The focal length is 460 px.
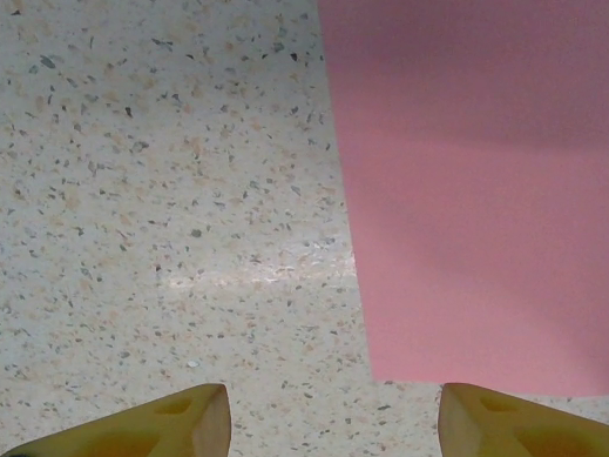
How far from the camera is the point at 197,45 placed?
0.149 meters

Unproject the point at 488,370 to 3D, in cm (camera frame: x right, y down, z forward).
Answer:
(7.7, 5.9, 18.6)

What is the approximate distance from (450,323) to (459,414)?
10.5cm

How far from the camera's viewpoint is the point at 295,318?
18.6 centimetres

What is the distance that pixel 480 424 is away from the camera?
70 millimetres

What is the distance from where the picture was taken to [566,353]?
179 mm

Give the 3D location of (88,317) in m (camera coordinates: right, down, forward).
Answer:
(-0.091, 0.038, 0.197)

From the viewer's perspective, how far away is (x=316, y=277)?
177 mm

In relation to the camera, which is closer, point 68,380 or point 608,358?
point 608,358

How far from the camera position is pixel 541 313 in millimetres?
173

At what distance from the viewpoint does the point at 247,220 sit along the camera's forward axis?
171 mm

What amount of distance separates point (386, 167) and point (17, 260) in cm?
15.1

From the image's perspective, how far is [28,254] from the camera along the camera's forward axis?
18.7 centimetres

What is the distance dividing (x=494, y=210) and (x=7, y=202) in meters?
0.181

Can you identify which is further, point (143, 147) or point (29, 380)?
point (29, 380)

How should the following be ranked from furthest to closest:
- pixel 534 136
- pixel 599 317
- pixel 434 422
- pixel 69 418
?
pixel 69 418, pixel 434 422, pixel 599 317, pixel 534 136

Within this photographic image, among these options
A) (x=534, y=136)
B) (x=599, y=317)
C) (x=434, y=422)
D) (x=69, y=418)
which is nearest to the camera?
(x=534, y=136)

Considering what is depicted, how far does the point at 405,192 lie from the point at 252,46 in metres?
0.070

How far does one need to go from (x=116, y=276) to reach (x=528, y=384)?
176 millimetres

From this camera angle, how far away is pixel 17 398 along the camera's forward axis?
22.0 cm

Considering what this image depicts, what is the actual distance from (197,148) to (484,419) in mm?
126

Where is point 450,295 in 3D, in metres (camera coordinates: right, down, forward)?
(0.056, 0.026, 0.174)

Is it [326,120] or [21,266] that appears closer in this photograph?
[326,120]
